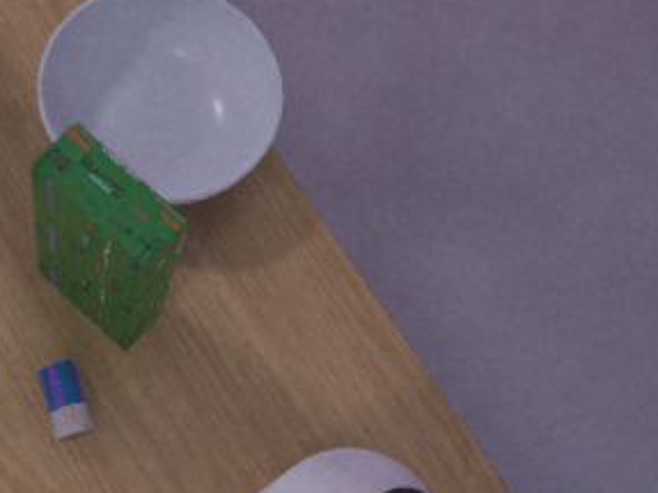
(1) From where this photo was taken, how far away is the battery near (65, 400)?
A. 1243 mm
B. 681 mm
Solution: B. 681 mm
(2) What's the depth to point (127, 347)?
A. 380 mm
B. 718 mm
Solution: B. 718 mm
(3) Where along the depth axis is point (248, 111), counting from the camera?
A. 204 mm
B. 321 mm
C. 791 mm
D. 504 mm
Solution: C. 791 mm
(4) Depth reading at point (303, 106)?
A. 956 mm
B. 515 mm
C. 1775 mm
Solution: C. 1775 mm
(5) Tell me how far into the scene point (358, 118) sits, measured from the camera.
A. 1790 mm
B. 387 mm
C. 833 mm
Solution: A. 1790 mm
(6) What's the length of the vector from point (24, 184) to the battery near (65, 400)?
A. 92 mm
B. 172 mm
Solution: B. 172 mm
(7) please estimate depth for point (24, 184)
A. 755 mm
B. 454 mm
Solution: A. 755 mm
